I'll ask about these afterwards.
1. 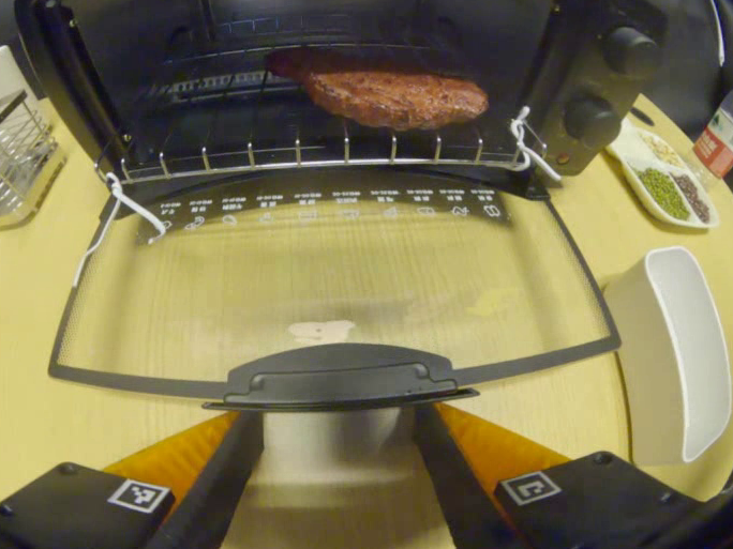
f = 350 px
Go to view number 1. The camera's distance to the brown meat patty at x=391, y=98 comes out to 14.9cm.
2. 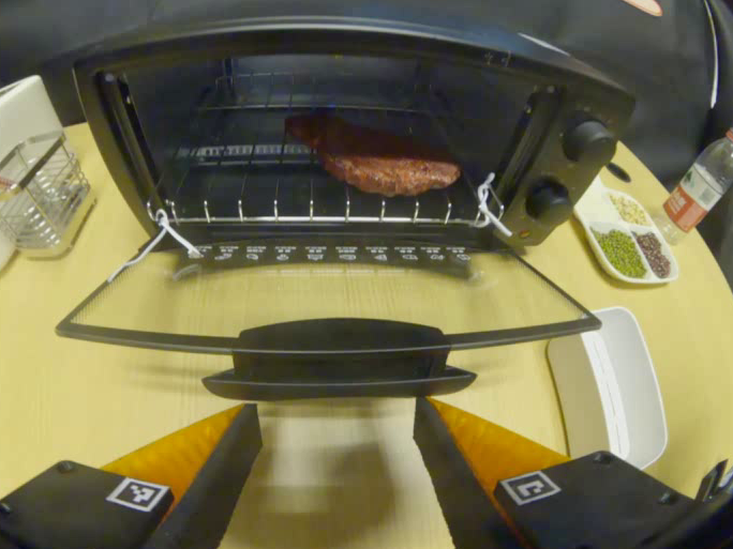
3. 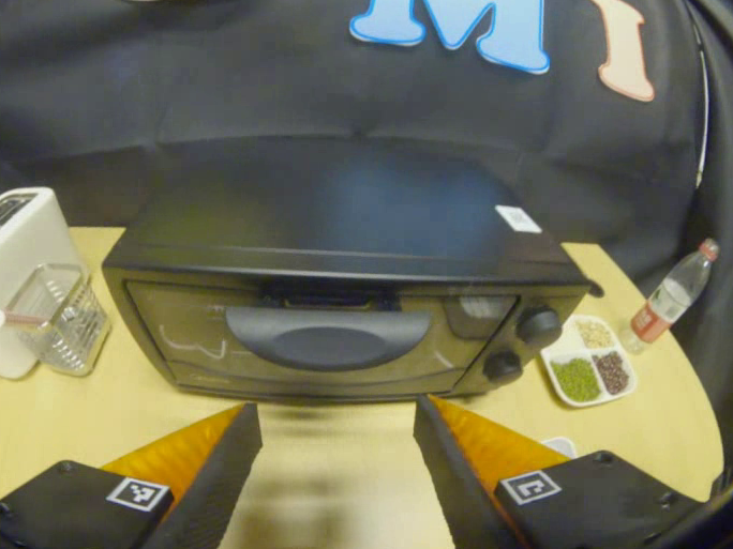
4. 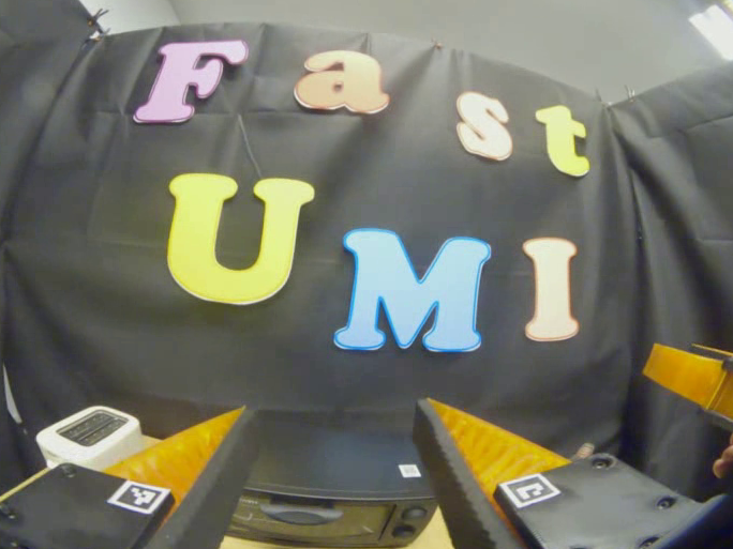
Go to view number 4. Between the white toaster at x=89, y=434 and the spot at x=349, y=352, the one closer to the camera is the white toaster at x=89, y=434.
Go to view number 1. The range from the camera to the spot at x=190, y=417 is 14.7cm.
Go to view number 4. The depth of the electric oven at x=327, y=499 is 37.8cm.
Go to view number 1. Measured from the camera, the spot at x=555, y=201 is 23.9cm away.
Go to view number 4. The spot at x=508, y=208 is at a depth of 86.6cm.
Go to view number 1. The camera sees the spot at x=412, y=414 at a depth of 16.2cm.
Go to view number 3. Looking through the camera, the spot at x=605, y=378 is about 36.8cm away.
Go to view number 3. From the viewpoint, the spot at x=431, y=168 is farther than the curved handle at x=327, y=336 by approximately 17.5cm.
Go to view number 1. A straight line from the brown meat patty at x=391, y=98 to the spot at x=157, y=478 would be 20.3cm long.
